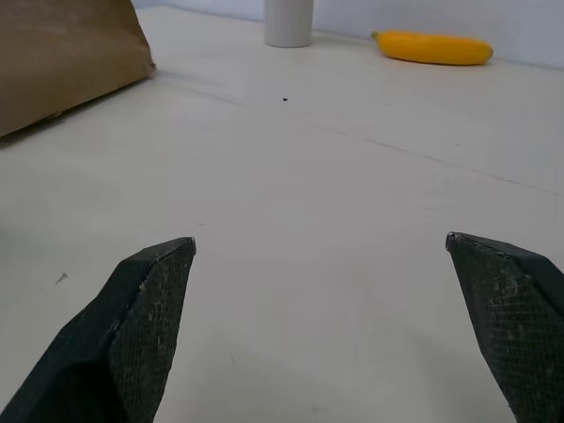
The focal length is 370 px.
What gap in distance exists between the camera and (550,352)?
6.3 centimetres

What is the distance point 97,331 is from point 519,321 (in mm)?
77

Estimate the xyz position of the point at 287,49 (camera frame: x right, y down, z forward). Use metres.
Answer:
(0.007, -0.253, 0.575)

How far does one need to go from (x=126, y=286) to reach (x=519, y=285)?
76 mm

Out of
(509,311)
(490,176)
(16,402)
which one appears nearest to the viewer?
(16,402)

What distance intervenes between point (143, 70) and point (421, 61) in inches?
15.07

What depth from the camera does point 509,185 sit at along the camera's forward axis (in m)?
0.259

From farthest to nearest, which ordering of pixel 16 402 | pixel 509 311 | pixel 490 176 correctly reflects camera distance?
pixel 490 176 > pixel 509 311 > pixel 16 402

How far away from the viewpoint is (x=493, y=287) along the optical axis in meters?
0.080

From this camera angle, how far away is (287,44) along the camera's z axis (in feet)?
1.910

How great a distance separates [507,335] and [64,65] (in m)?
0.375

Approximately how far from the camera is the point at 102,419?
0.059 meters

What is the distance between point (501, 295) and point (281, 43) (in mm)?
582

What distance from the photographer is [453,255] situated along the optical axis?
0.099 m

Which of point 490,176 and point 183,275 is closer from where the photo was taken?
point 183,275

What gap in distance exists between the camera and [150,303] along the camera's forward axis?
0.237 ft

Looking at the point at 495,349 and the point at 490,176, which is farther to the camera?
the point at 490,176

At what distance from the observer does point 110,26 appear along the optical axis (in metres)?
0.371

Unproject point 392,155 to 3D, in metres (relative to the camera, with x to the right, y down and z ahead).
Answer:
(0.086, -0.044, 0.288)

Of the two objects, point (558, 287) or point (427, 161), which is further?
point (427, 161)

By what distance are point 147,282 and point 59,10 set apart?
0.375 meters

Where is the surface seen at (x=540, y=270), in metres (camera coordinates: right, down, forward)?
(0.050, 0.011, 0.071)

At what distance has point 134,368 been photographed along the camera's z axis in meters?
0.065
